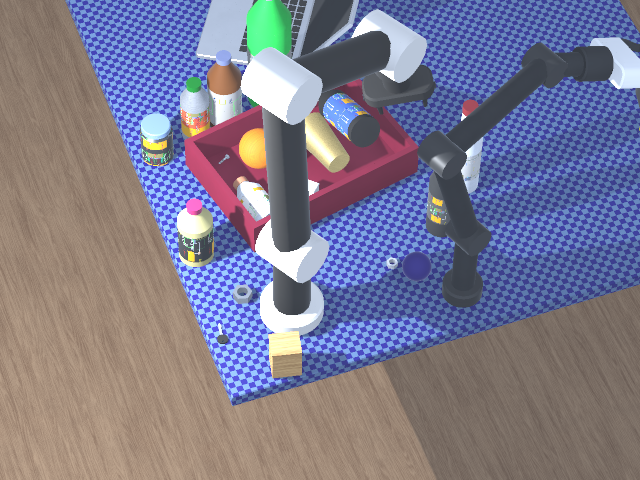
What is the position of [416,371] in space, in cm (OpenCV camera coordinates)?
(21.6, 29.4, 496.9)

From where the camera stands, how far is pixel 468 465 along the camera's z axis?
482.0cm

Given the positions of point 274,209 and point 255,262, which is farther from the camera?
point 255,262

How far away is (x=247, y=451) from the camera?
15.860 feet

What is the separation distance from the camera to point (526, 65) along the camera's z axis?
404.2 centimetres

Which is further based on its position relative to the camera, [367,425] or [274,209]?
[367,425]

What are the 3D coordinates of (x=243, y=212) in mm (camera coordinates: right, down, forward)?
(-146, -53, 4247)

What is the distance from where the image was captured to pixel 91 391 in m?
4.924

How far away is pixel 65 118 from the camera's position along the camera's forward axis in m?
5.411

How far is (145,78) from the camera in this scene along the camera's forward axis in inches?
179.26

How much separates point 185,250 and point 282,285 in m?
0.244

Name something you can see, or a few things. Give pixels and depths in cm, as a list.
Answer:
- jar (156, 139): 434.3 cm
- ball (416, 266): 420.4 cm

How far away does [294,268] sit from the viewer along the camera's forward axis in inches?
157.15

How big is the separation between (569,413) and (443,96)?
827 mm

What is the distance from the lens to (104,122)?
5.405 m

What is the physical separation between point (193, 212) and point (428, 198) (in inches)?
17.95

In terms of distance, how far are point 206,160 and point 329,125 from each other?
0.969 feet

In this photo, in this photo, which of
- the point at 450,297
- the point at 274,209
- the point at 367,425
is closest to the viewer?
the point at 274,209
